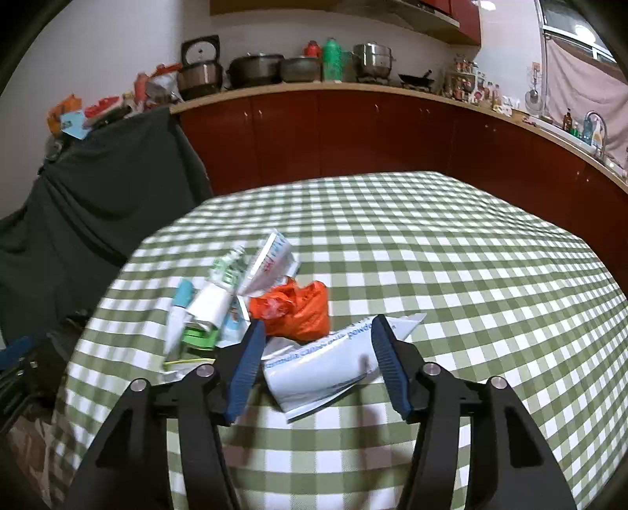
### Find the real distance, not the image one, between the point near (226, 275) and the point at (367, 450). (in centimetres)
Close to 16 cm.

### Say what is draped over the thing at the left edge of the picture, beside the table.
It is a dark grey or black cloth.

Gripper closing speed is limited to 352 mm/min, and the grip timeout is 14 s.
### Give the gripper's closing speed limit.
352 mm/min

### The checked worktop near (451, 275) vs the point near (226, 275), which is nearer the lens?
the point near (226, 275)

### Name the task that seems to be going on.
Picking up or sorting crumpled packaging

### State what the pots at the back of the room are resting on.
The kitchen counter

